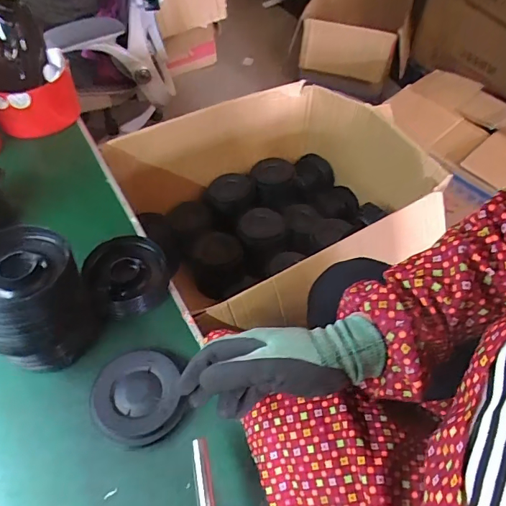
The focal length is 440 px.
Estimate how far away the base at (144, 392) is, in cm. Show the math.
Edge pixels: (89, 401), (188, 402)
Actual span ≈ 12.5 cm
Span in the image = √((188 - 89)² + (402 - 401)²) = 99 px
Depth = focal length · actual span / span in the image = 440 · 12.5 / 99 = 55.6 cm
